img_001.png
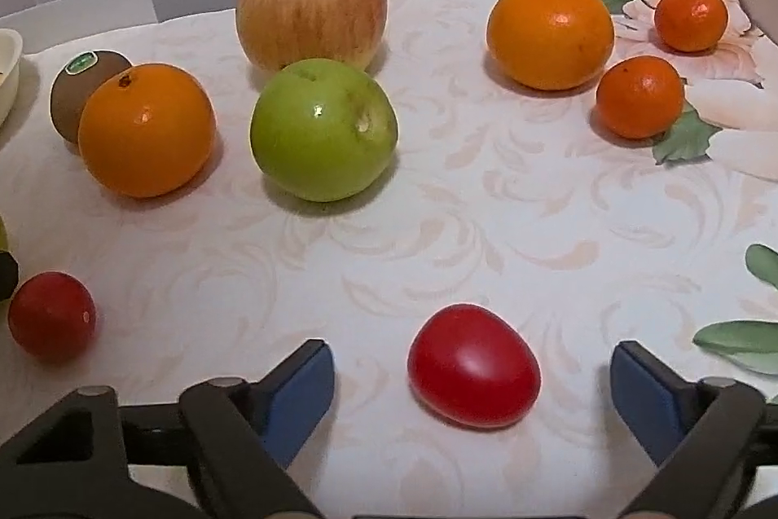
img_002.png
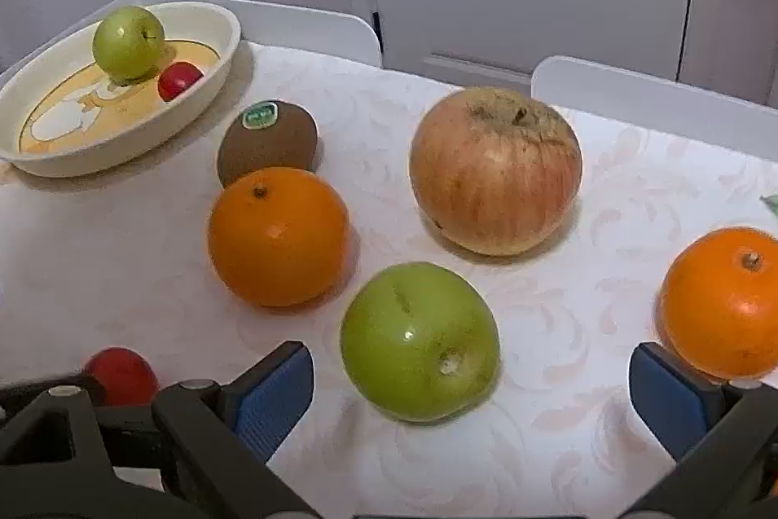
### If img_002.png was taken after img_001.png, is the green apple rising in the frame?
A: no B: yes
A

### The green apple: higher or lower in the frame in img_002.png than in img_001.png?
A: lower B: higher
A

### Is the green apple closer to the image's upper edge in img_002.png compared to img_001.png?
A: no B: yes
A

